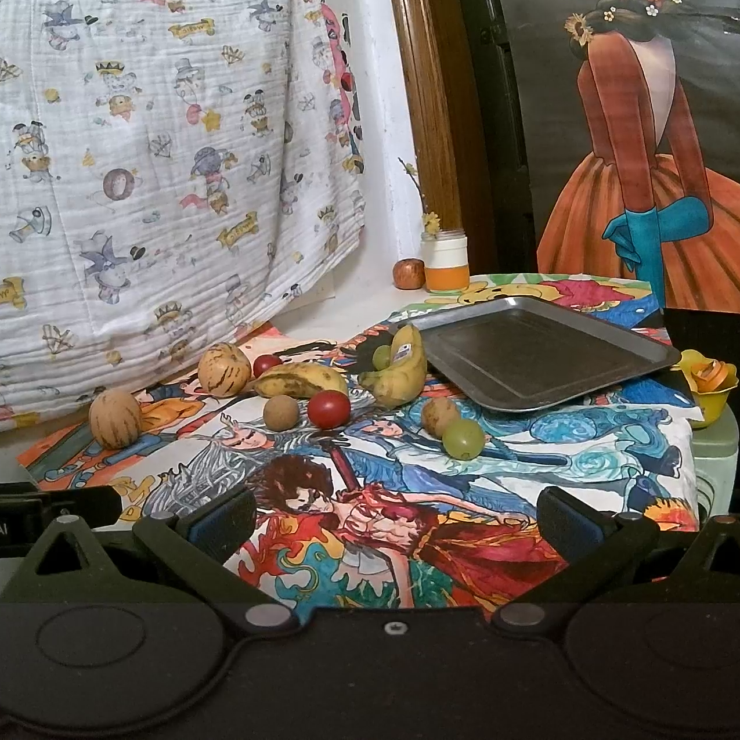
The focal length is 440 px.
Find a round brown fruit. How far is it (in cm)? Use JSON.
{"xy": [281, 412], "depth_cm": 31.9}
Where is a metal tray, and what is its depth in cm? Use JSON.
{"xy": [542, 357], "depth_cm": 39.6}
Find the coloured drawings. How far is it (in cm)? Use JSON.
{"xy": [566, 450], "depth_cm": 24.9}
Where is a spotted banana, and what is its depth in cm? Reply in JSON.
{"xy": [302, 382], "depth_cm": 35.6}
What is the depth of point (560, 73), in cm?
72.2
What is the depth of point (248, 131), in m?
0.464
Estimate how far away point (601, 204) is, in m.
0.815
